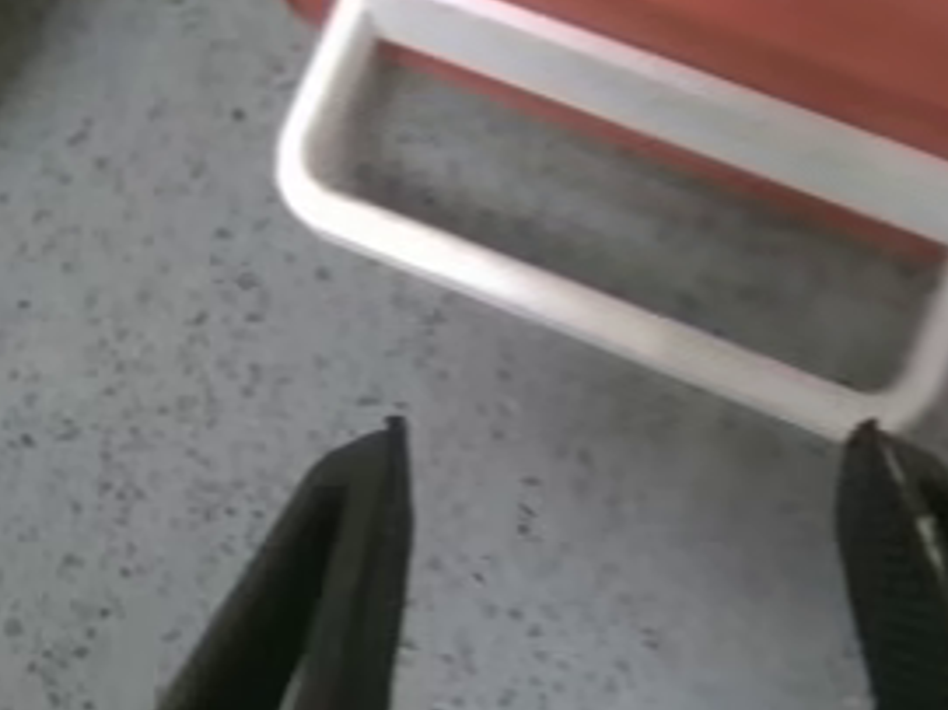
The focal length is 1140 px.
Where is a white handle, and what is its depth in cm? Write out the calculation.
Location: (519, 47)
Endpoints: (583, 338), (682, 69)
Size in the image = sqrt((682 - 583)**2 + (338 - 69)**2) = 287 px
True size ~ 5.8 cm
Depth = focal length * true size / size in the image = 1140 * 5.8 / 287 = 23.0 cm
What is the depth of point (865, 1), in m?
0.205
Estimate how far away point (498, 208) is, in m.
0.292
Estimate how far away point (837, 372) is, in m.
0.281
